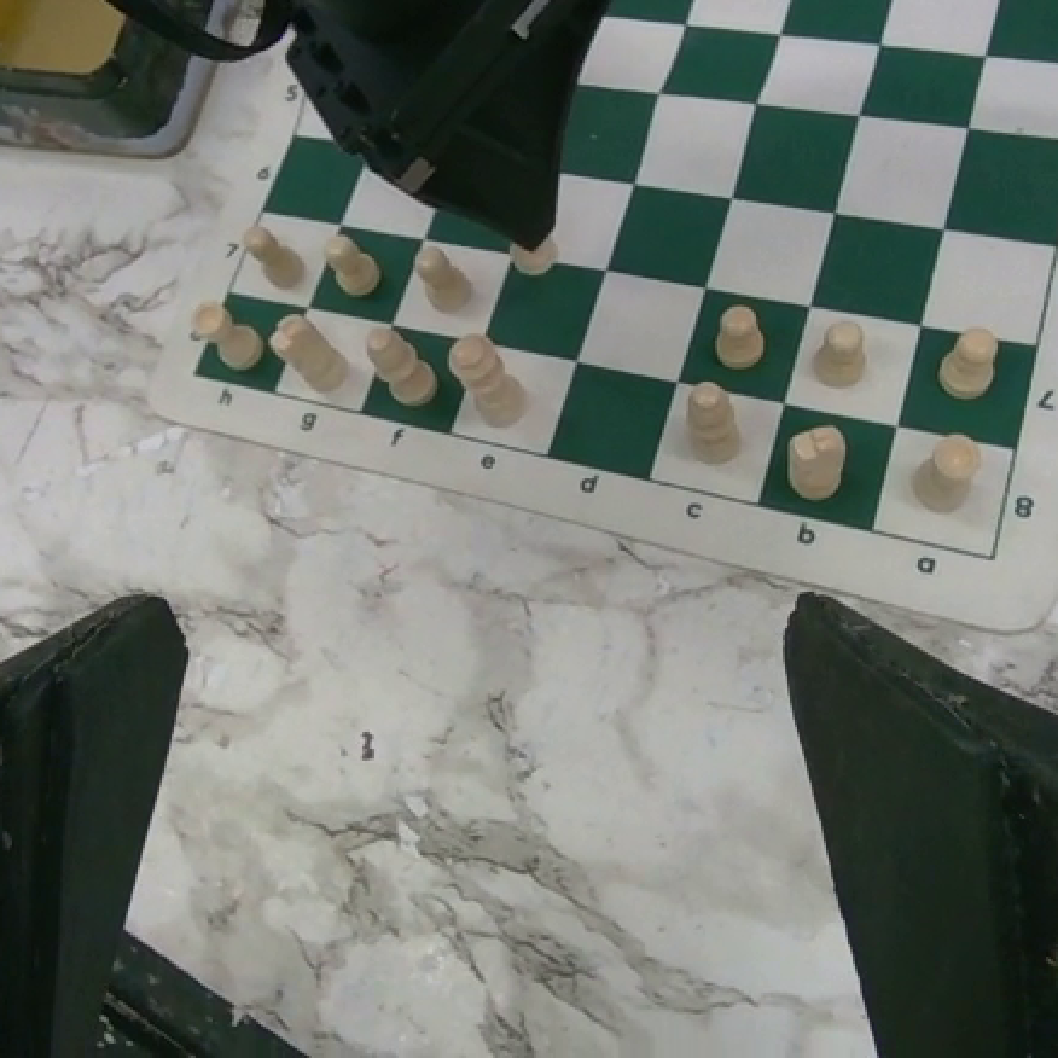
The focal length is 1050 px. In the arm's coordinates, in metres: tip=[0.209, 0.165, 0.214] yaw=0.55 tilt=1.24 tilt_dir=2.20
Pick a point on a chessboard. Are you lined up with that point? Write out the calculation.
Chessboard: pixel (769, 380)
Spot straight below the gripper: (645, 758)
Error right in the image: about 0.049 m
Error up in the image: about 0.124 m
Image right, in the arm's axes = (cos(yaw), sin(yaw)) = (cos(0.55), sin(0.55)) = (0.853, 0.523)
Image up, in the arm's axes = (-sin(yaw), cos(yaw)) = (-0.523, 0.853)
Move = error right * image right + error up * image up = 0.049 * (0.853, 0.523) + 0.124 * (-0.523, 0.853) = (-0.023, 0.131) m
Target = tip + move = (0.209, 0.165) + (-0.023, 0.131) = (0.186, 0.296) m
Length of the move = sqrt((-0.023)^2 + 0.131^2) = 0.133 m
Lined up (within 0.02 m)? 0.133 >= 0.02, so no
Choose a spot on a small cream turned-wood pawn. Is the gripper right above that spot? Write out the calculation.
Small cream turned-wood pawn: pixel (399, 368)
Spot straight below the gripper: (645, 758)
Error right in the image: about -0.074 m
Error up in the image: about 0.128 m
Image right, in the arm's axes = (cos(yaw), sin(yaw)) = (cos(0.55), sin(0.55)) = (0.853, 0.523)
Image up, in the arm's axes = (-sin(yaw), cos(yaw)) = (-0.523, 0.853)
Move = error right * image right + error up * image up = -0.074 * (0.853, 0.523) + 0.128 * (-0.523, 0.853) = (-0.130, 0.070) m
Target = tip + move = (0.209, 0.165) + (-0.130, 0.070) = (0.079, 0.235) m
Length of the move = sqrt((-0.130)^2 + 0.070^2) = 0.148 m
Lined up (within 0.02 m)? 0.148 >= 0.02, so no
